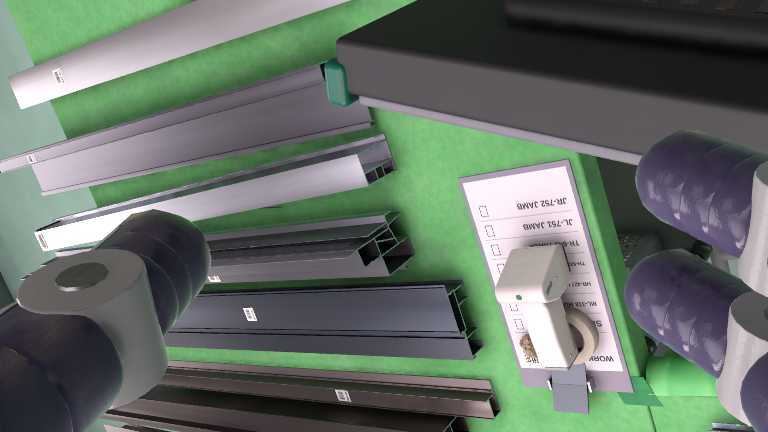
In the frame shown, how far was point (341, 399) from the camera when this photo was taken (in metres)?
1.233

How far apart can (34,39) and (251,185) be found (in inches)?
26.27

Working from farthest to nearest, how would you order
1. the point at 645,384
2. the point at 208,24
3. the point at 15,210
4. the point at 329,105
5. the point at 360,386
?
the point at 15,210 → the point at 360,386 → the point at 208,24 → the point at 329,105 → the point at 645,384

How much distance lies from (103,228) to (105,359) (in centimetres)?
139.5

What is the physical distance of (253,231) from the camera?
3.832ft

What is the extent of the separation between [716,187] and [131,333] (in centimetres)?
9.0

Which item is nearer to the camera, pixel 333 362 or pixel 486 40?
pixel 486 40

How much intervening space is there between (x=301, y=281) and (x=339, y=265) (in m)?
0.255

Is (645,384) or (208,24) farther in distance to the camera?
(208,24)

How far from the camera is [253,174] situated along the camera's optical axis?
1.137 meters

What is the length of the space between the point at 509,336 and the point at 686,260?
0.884m

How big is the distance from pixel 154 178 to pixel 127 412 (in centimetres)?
62.9

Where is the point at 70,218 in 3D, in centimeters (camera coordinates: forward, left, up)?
(159.9, 71.4, -0.6)

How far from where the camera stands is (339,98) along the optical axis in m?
0.394

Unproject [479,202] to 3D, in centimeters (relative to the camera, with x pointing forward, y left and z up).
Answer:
(92.6, -12.6, 1.8)

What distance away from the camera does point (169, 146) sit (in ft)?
4.147

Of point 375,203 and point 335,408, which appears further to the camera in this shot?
point 335,408

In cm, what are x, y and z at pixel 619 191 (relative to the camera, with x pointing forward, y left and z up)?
(134.0, -44.9, 4.7)

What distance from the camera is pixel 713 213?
104 mm

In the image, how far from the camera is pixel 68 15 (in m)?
1.307

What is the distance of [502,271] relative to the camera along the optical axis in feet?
2.861

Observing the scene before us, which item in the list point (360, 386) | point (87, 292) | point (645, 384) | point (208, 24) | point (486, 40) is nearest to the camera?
point (87, 292)

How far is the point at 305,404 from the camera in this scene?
1.291 m
